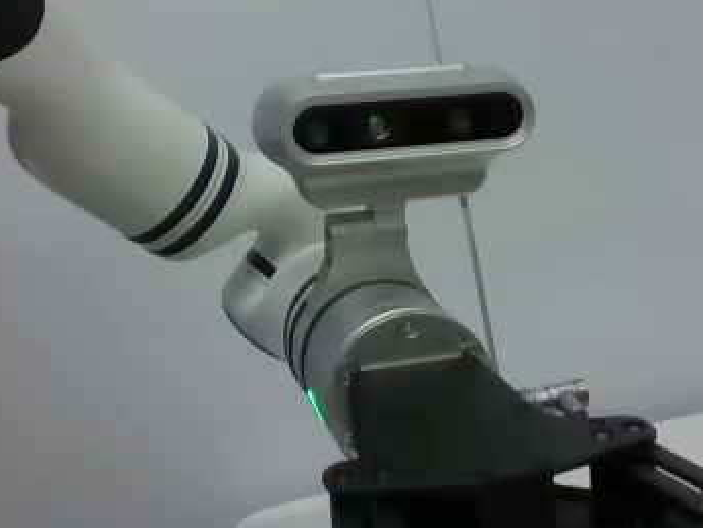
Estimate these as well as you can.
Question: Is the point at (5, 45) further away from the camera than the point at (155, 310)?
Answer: no

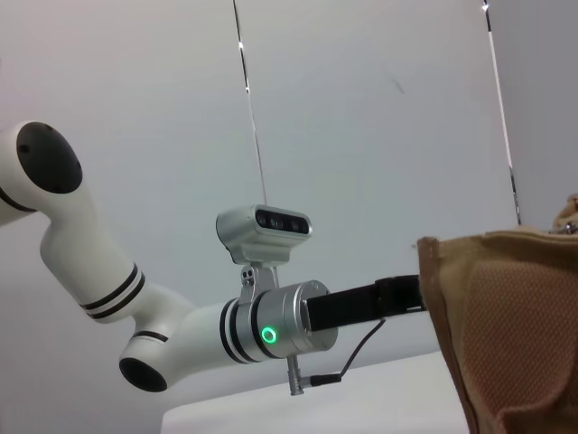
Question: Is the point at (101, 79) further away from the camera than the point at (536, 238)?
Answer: yes

